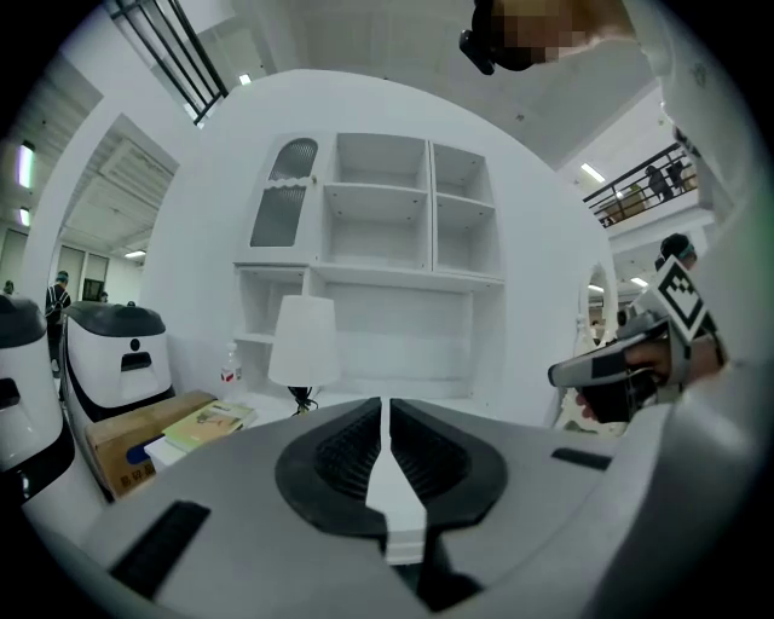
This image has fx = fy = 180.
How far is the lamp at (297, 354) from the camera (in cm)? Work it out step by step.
True size ≈ 13.5 cm
Edges: (271, 354), (338, 354)
Size in the image = 338 - 271 = 67 px
Depth = focal length · true size / size in the image = 180 · 13.5 / 67 = 36.3 cm
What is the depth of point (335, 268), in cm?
59.9
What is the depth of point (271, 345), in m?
0.753
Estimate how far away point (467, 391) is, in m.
0.807
